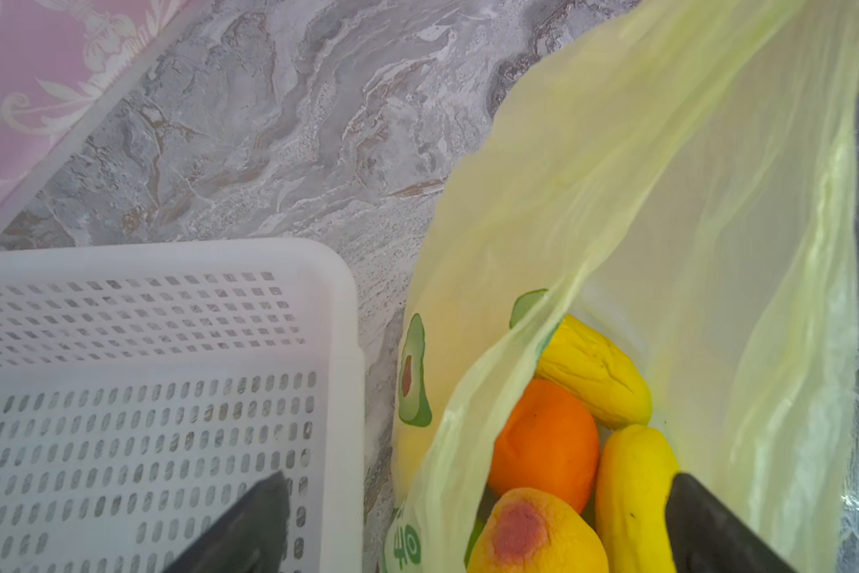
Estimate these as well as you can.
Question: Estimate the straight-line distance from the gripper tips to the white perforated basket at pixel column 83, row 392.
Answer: about 13.8 inches

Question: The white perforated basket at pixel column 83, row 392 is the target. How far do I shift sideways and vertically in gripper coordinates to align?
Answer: 10.7 inches left / 5.3 inches down

